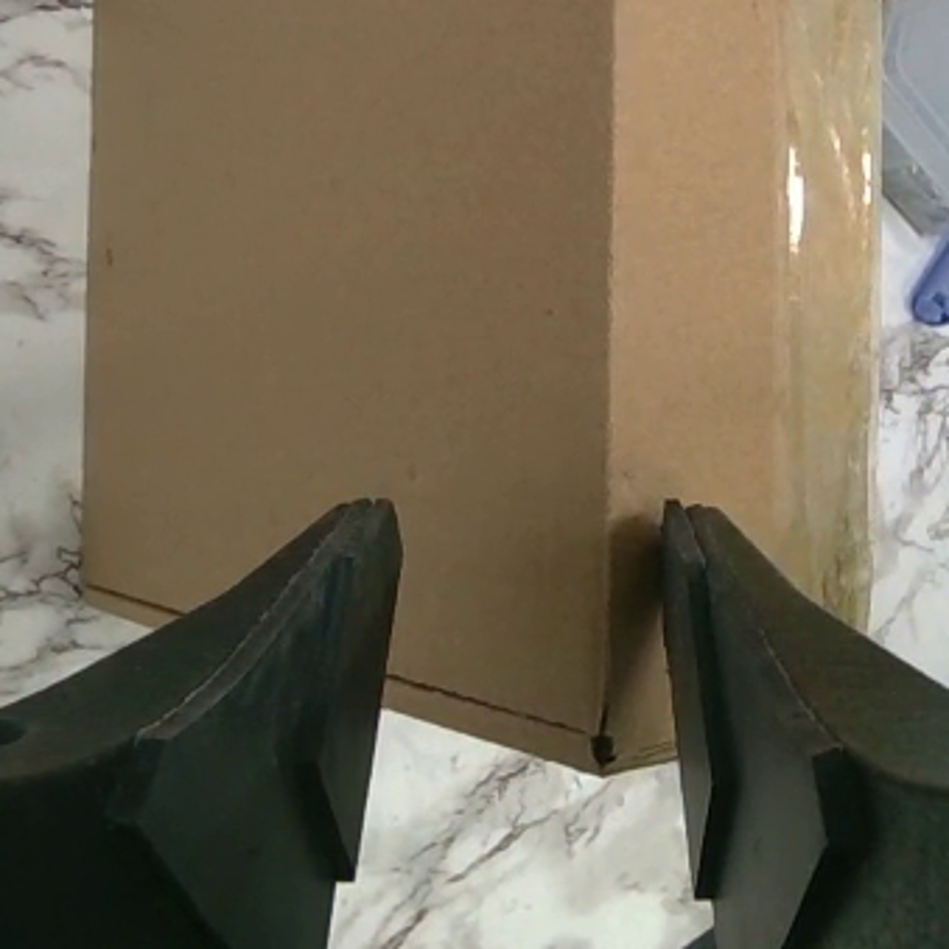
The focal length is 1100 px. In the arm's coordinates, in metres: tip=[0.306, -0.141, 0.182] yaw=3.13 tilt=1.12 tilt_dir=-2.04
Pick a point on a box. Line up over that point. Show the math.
Box: at (488, 54)
Spot straight below the gripper: (458, 526)
Gap right in the picture: about 0.003 m
Gap up in the picture: about 0.070 m
Picture right, in the arm's axes = (cos(yaw), sin(yaw)) = (cos(3.13), sin(3.13)) = (-1.000, 0.012)
Picture up, in the arm's axes = (-sin(yaw), cos(yaw)) = (-0.012, -1.000)
Move = gap right * picture right + gap up * picture up = 0.003 * (-1.000, 0.012) + 0.070 * (-0.012, -1.000) = (-0.004, -0.070) m
Target = tip + move = (0.306, -0.141) + (-0.004, -0.070) = (0.302, -0.211) m
Length of the move = sqrt((-0.004)^2 + (-0.070)^2) = 0.070 m
Already lined up (within 0.02 m)? 0.070 >= 0.02, so no
